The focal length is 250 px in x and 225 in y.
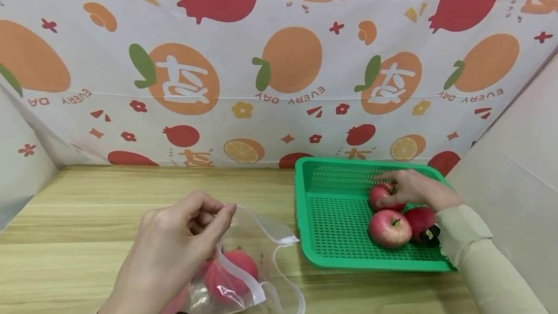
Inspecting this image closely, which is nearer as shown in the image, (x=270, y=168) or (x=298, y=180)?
(x=298, y=180)

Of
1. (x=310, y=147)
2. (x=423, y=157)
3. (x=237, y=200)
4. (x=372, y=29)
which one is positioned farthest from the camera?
(x=423, y=157)

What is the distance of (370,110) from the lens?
557 millimetres

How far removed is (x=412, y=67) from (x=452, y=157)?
0.356 meters

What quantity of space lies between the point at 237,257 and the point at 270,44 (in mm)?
385

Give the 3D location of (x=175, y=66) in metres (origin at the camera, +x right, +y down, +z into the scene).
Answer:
(-0.178, -0.173, 0.420)

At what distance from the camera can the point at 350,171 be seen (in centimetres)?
59.6

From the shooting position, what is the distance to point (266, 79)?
453mm

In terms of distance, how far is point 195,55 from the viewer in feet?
1.335

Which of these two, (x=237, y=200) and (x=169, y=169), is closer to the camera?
(x=237, y=200)

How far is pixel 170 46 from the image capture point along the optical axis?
0.393 m

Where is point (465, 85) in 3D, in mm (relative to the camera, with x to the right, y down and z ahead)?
(419, -178, 538)

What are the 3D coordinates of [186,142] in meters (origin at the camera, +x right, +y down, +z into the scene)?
(-0.210, -0.038, 0.564)

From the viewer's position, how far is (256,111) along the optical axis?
0.507 m

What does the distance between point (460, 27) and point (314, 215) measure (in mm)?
502

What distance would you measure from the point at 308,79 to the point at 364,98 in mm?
143

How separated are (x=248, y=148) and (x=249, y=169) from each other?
0.086m

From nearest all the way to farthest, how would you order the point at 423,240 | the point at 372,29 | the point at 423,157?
the point at 372,29, the point at 423,240, the point at 423,157

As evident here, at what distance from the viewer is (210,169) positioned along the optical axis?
0.640m

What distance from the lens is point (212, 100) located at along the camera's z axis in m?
0.478

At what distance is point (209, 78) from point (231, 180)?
28.0 cm

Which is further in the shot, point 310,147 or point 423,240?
point 310,147

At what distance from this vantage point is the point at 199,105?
0.483 meters
